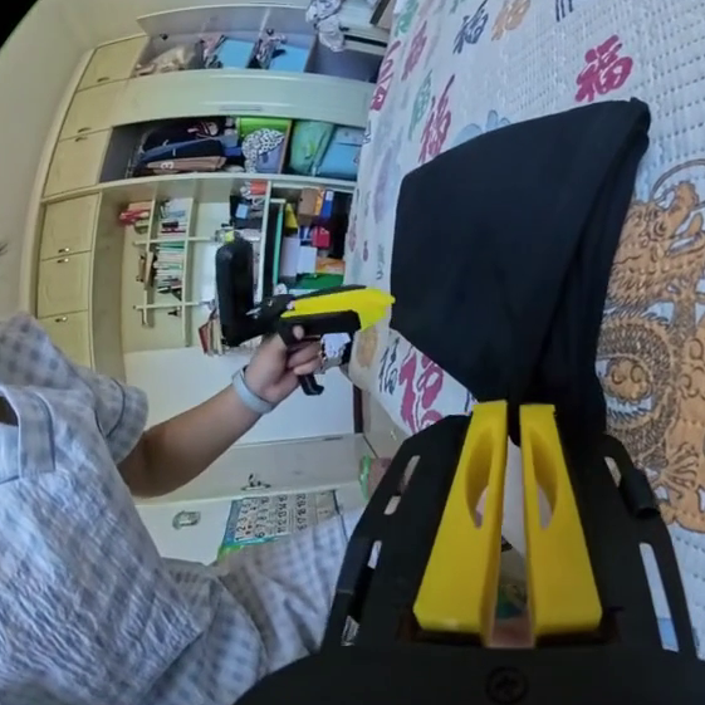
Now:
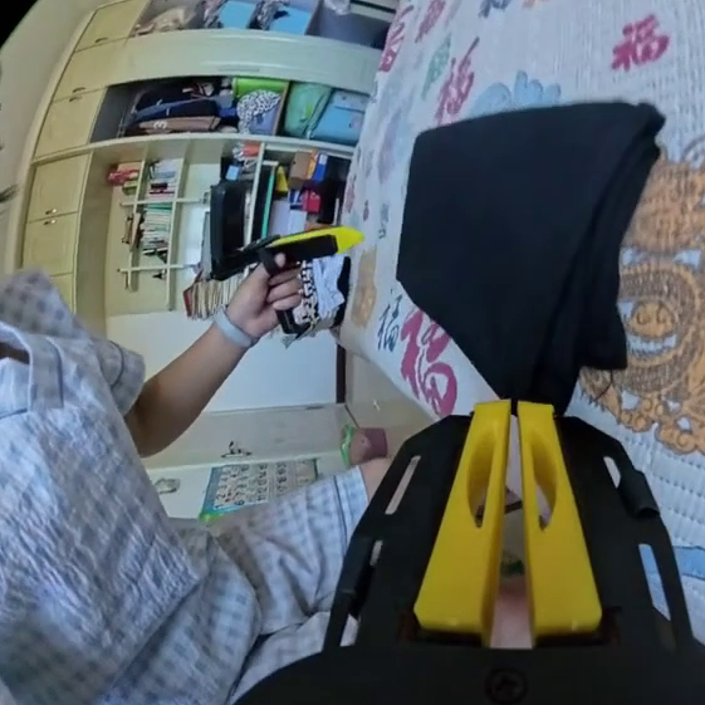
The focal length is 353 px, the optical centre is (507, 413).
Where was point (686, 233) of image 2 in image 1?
[658, 282]
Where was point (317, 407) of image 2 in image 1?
[335, 439]
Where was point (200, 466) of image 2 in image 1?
[220, 499]
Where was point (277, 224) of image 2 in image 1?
[288, 261]
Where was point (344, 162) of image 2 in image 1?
[349, 198]
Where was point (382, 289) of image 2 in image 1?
[382, 332]
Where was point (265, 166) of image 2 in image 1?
[273, 204]
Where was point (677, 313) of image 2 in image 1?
[652, 373]
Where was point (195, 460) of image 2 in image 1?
[215, 493]
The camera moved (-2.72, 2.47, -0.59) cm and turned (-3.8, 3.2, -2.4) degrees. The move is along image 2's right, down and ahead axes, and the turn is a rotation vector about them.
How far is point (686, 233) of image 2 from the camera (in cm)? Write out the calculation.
Match in image 1: (658, 282)
Lens distortion: too large to triangulate
Depth by eye ≈ 15.3 cm
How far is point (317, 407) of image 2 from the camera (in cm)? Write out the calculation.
Match in image 1: (335, 439)
Lens distortion: too large to triangulate
Depth by eye ≈ 292.7 cm
